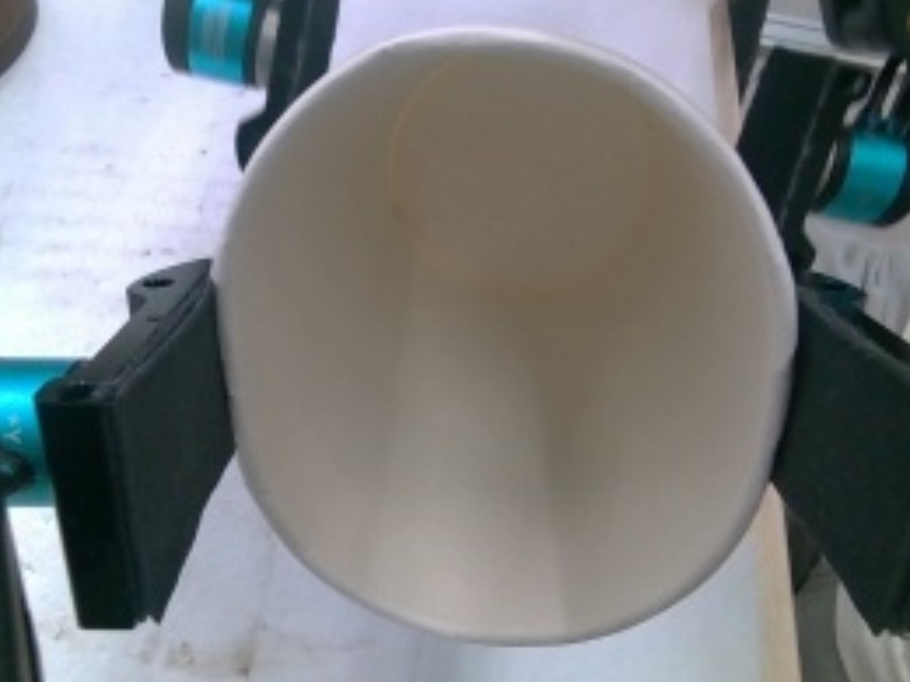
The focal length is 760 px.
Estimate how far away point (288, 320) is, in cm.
11.1
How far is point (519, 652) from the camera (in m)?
0.21
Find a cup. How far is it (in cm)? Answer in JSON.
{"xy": [505, 285], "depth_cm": 16.7}
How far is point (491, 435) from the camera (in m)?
0.14
